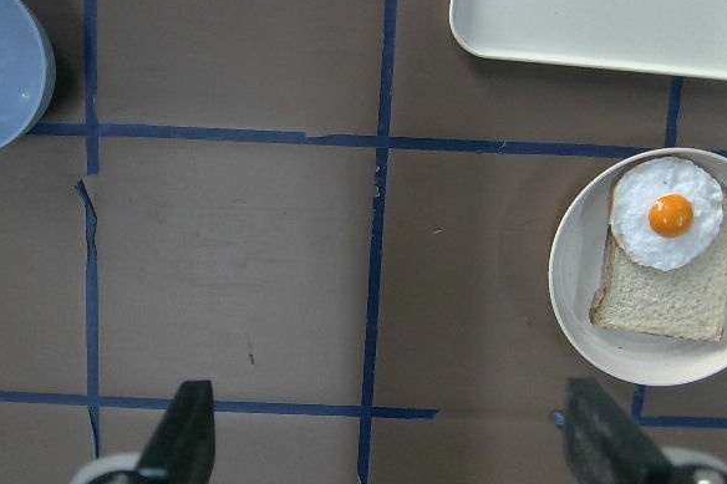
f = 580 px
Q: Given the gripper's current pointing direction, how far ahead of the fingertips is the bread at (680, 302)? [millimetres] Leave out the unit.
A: 319
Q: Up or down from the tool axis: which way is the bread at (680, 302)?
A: down
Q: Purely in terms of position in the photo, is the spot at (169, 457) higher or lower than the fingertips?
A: lower
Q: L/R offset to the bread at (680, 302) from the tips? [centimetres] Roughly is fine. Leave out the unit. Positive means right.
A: +27
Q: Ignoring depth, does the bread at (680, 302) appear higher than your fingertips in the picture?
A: yes
